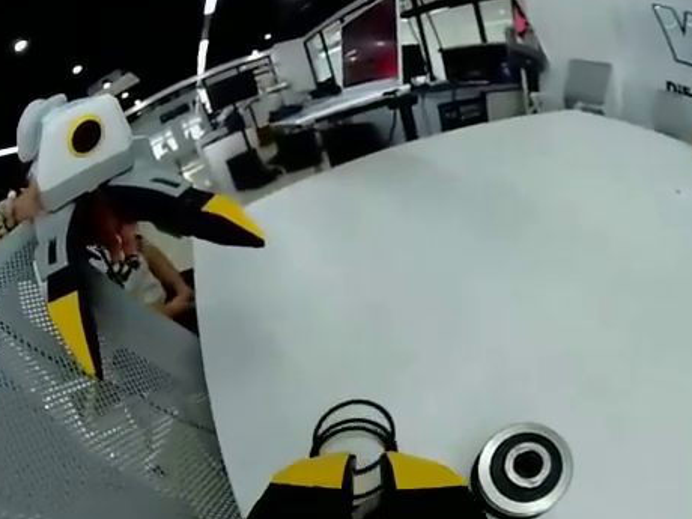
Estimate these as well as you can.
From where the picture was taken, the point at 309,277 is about 11.1 inches away.
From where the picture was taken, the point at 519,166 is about 15.8 inches away.
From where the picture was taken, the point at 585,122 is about 25.1 inches away.
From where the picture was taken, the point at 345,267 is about 11.1 inches away.
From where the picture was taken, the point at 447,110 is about 75.7 inches away.
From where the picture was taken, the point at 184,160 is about 181.6 inches away.
